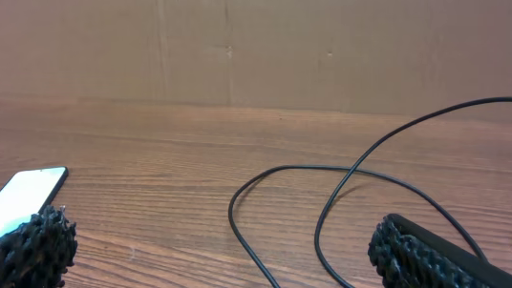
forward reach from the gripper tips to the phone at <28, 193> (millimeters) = 251
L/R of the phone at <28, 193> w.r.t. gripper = left
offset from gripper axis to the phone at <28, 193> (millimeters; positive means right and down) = -267, 190
